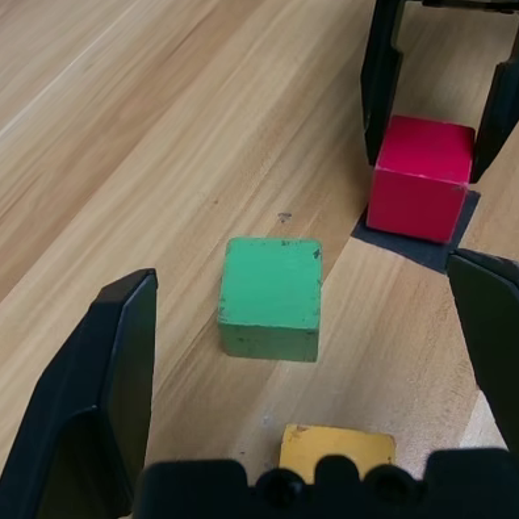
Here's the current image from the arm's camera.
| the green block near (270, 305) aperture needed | 4.0 centimeters |
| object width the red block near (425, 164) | 3.9 centimeters |
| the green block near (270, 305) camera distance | 20.6 centimeters |
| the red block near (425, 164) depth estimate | 22.6 centimeters |
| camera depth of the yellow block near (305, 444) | 17.9 centimeters |
